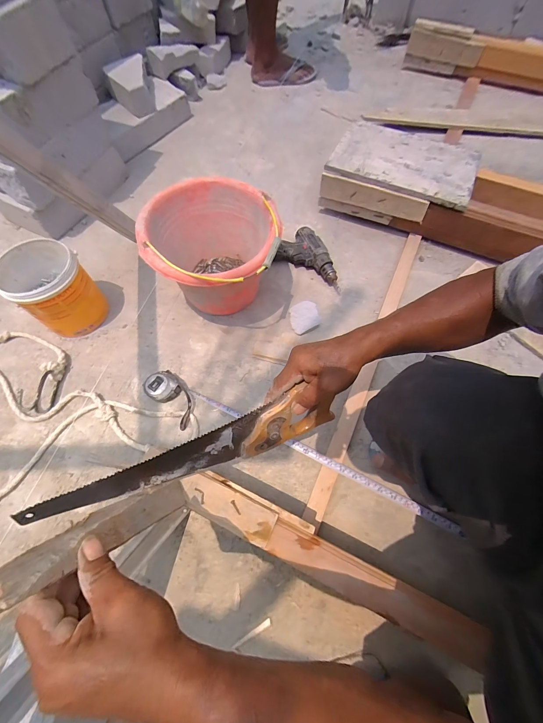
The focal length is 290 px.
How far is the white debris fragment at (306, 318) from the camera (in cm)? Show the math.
Edges: (299, 302), (309, 332)
Physical size ~ 7.5 cm
Size in the image = sqrt((309 - 299)**2 + (332 - 302)**2) = 32 px
Distance from the camera = focal length * physical size / size in the image = 290 * 7.5 / 32 = 68.0 cm
